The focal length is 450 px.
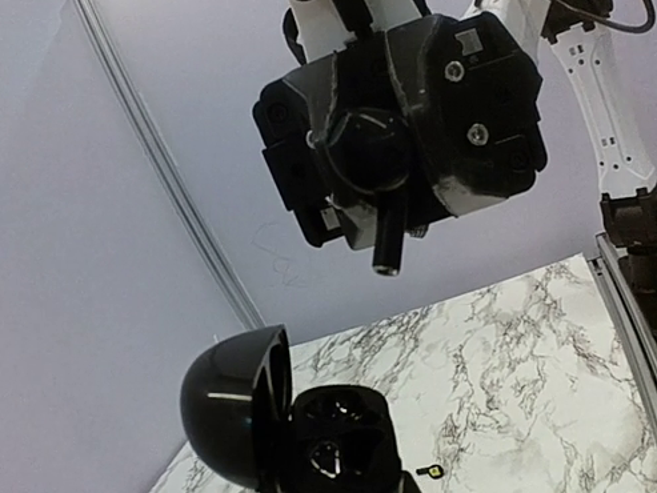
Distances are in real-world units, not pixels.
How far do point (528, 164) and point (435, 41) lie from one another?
0.06 m

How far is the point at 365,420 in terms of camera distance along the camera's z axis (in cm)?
8.3

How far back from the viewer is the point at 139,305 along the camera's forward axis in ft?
2.53

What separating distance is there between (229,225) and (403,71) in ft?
2.85

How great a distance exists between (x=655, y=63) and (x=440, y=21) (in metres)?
0.66

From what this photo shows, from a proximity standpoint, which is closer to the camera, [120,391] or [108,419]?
[108,419]

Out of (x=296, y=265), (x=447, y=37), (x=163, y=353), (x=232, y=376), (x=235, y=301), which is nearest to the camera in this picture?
(x=232, y=376)

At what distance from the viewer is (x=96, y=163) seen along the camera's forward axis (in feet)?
2.56

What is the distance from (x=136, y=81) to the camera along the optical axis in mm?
874

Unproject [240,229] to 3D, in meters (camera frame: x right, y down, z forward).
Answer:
(-0.184, -0.035, 0.931)

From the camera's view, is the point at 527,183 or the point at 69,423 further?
the point at 69,423

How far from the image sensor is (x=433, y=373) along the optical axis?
580mm

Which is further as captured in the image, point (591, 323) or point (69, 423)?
point (69, 423)

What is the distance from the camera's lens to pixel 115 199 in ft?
2.62

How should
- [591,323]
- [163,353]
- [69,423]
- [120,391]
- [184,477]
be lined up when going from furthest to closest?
1. [163,353]
2. [120,391]
3. [184,477]
4. [69,423]
5. [591,323]

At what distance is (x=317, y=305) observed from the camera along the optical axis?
0.94 m

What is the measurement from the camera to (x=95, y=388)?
63.4 cm

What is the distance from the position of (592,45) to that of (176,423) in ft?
2.76

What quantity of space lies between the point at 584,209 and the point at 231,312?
743 mm

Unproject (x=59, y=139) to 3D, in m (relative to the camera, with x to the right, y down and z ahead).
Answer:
(-0.497, -0.200, 0.716)

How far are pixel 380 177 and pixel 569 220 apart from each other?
733 millimetres

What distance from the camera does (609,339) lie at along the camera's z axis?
44.6cm

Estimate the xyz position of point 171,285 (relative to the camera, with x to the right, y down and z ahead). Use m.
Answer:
(-0.312, 0.077, 0.854)
